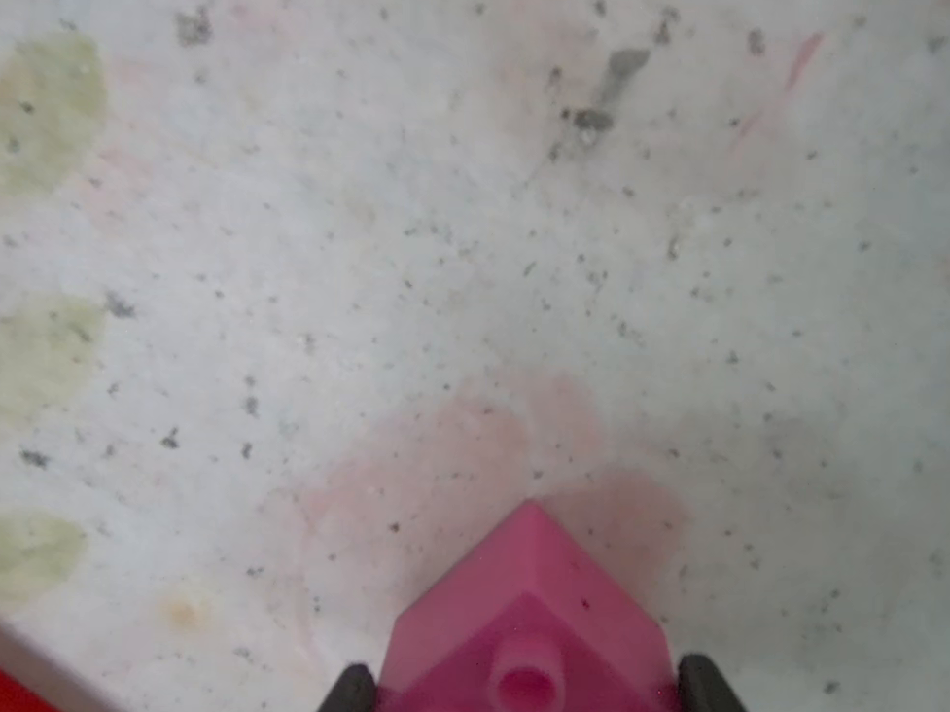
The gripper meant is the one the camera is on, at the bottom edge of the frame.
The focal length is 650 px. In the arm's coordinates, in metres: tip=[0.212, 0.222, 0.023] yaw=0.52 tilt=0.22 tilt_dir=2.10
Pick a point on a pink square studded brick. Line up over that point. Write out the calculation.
Pink square studded brick: pixel (528, 666)
Spot straight below the gripper: (521, 700)
Error right in the picture ≈ 0.001 m
Error up in the picture ≈ 0.016 m
Picture right, in the arm's axes = (cos(yaw), sin(yaw)) = (cos(0.52), sin(0.52)) = (0.868, 0.497)
Picture up, in the arm's axes = (-sin(yaw), cos(yaw)) = (-0.497, 0.868)
Move = error right × picture right + error up × picture up = 0.001 × (0.868, 0.497) + 0.016 × (-0.497, 0.868) = (-0.007, 0.014) m
Target = tip + move = (0.212, 0.222) + (-0.007, 0.014) = (0.205, 0.236) m
Distance to move = √((-0.007)² + 0.014²) = 0.016 m
Lined up before moving (within 0.02 m)? 0.016 < 0.02, so yes
